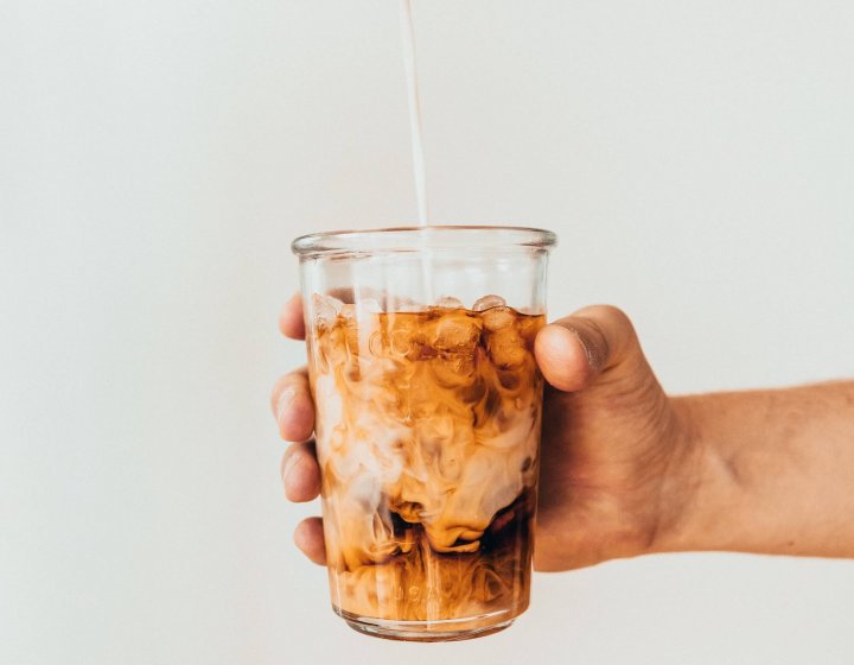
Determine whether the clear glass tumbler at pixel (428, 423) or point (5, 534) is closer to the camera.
The clear glass tumbler at pixel (428, 423) is nearer.
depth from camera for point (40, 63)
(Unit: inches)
It's roughly 29.0 in from the lens.
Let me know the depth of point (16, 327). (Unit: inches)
Its depth is about 29.3 in.
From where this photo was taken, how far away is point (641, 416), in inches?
Approximately 24.6 in.
